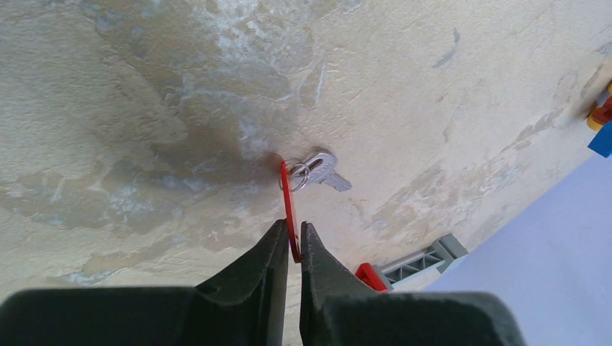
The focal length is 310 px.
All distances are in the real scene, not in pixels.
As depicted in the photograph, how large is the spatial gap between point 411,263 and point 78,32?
0.368 m

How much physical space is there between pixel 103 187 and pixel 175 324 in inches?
4.28

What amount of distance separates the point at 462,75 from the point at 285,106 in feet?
0.368

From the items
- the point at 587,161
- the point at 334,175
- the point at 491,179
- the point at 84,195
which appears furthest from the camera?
the point at 587,161

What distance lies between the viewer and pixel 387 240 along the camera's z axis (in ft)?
0.992

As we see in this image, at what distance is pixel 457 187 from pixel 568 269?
1.186 feet

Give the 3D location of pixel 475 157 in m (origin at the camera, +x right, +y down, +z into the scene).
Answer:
(0.144, -0.016, 0.269)

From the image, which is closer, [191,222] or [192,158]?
[192,158]

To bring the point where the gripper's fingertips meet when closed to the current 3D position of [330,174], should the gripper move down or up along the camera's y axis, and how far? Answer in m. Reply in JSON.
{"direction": "up", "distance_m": 0.025}

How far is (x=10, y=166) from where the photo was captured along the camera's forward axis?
0.097m

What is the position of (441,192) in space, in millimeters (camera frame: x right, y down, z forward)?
(121, 16, 286)

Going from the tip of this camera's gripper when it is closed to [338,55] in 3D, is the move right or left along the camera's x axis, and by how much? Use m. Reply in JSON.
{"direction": "right", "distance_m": 0.020}

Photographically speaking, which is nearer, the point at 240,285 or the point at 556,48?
the point at 240,285

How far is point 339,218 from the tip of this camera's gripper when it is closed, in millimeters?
83

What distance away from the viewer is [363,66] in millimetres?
138

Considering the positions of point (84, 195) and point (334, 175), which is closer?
point (84, 195)

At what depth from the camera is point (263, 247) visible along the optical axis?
0.347 ft

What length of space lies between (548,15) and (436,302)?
0.723 ft

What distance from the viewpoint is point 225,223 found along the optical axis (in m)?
0.168

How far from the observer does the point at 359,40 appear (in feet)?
0.420

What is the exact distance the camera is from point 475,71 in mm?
182

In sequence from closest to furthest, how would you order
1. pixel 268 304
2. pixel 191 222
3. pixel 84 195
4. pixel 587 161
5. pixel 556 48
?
pixel 268 304 < pixel 84 195 < pixel 191 222 < pixel 556 48 < pixel 587 161

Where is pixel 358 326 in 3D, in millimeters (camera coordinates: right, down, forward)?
(5, 15, 31)

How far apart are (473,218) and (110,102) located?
41.6cm

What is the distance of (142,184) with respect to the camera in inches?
4.92

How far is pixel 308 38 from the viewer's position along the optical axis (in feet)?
0.382

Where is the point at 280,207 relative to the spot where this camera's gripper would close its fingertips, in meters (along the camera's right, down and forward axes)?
(-0.010, -0.005, 0.033)
